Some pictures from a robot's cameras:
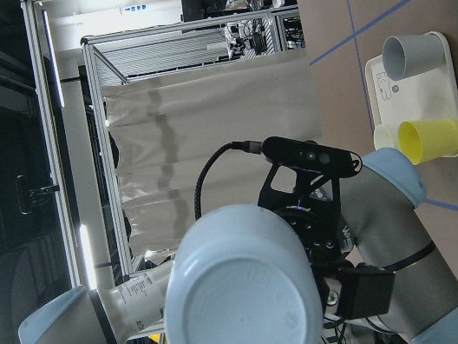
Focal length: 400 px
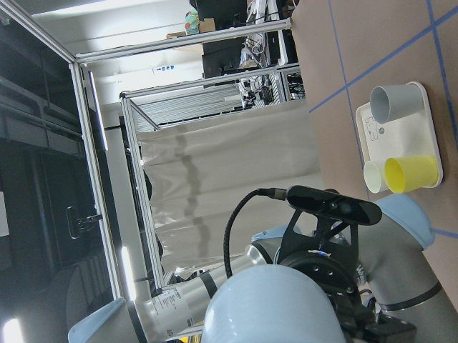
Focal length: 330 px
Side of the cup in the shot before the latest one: right.
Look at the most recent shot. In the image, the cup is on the right.
